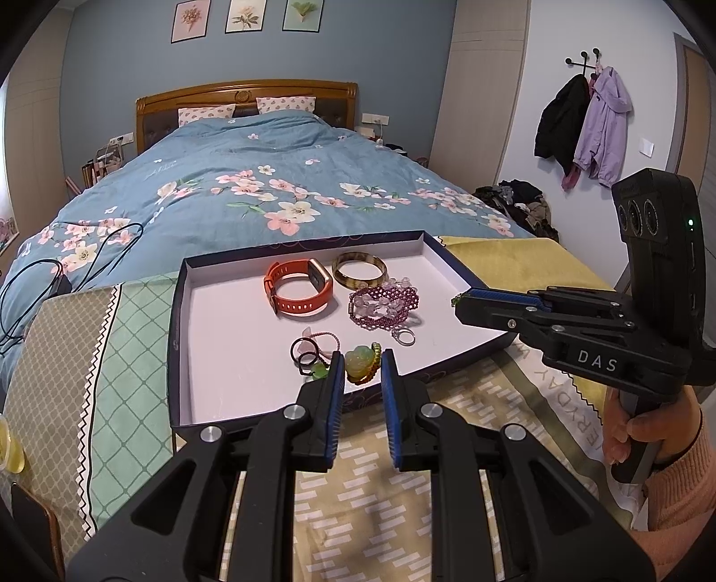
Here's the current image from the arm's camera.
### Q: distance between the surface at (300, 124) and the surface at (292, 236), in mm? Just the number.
1488

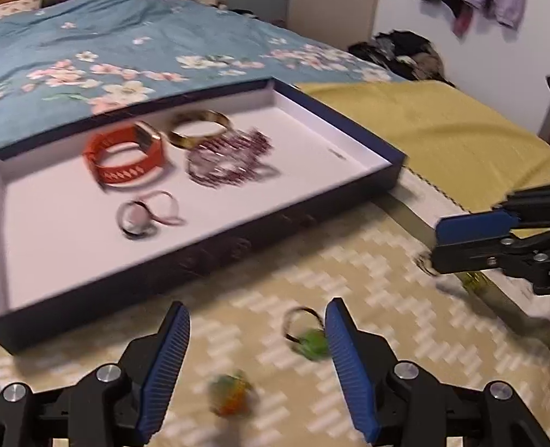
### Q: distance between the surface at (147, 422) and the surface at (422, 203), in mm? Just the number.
249

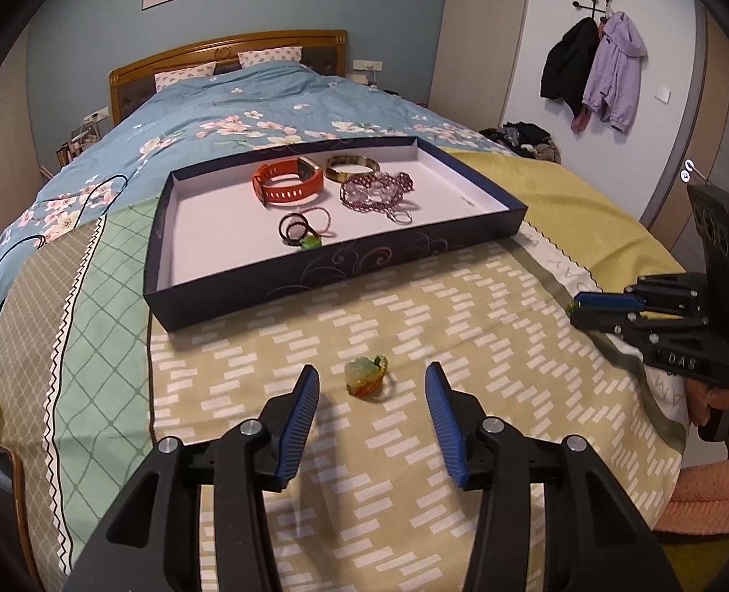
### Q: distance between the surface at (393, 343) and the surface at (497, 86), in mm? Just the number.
2239

